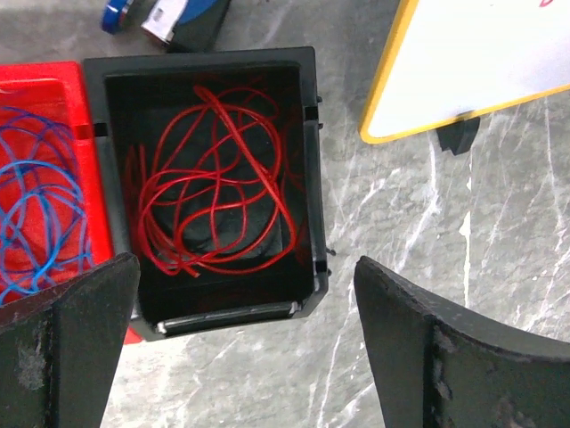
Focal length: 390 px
Q: Stitching this image onto the left end of a panorama, would the whiteboard @ [479, 55] sit nearer the stitch line than the far edge?
A: Yes.
Q: If the centre marker had to be moved to sit on the black bin @ [143, 93], should the marker go left or right?
A: Left.
